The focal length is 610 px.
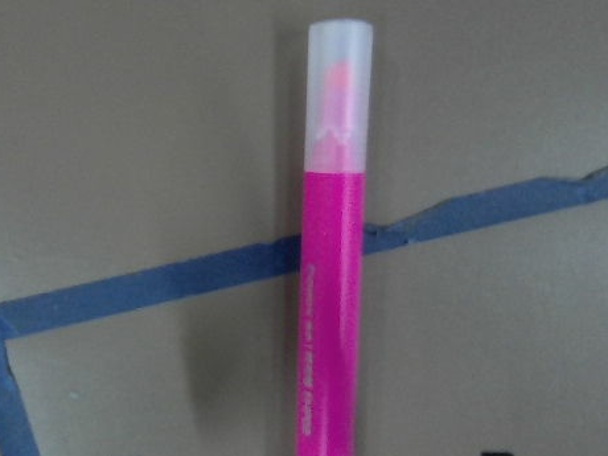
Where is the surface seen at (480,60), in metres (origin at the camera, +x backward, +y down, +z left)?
(-0.167, -0.044, -0.046)

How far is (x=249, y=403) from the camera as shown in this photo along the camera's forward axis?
0.17m

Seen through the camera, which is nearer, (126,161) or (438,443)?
(126,161)

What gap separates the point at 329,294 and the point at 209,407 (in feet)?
0.16

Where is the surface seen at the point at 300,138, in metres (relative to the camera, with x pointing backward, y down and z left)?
(-0.163, -0.024, 0.001)

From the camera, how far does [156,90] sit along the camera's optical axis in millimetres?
156

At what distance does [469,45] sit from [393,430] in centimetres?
10.9

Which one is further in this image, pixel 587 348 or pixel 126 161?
pixel 587 348

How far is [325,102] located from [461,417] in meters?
0.10

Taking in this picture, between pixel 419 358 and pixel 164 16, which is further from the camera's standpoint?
pixel 419 358

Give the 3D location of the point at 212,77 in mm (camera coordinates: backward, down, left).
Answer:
(-157, -38, 23)

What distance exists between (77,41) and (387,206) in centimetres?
9.1

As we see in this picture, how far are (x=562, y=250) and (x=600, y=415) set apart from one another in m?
0.05

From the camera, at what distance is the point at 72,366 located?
16.2 centimetres

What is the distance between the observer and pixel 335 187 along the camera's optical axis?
0.15 metres

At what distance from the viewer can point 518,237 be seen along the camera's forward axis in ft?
0.58

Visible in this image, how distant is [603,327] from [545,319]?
0.72 inches

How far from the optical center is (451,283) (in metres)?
0.17

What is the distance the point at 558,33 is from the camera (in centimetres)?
16.9

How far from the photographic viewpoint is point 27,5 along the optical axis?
0.15 meters

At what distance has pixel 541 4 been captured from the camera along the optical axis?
0.17 metres
